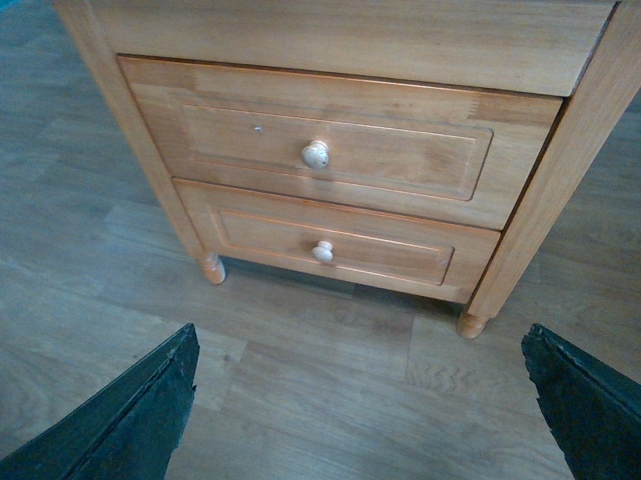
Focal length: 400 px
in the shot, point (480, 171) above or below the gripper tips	above
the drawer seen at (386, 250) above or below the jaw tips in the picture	above
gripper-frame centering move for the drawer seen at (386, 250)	right by 7 centimetres, down by 17 centimetres
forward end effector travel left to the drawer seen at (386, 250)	32 centimetres
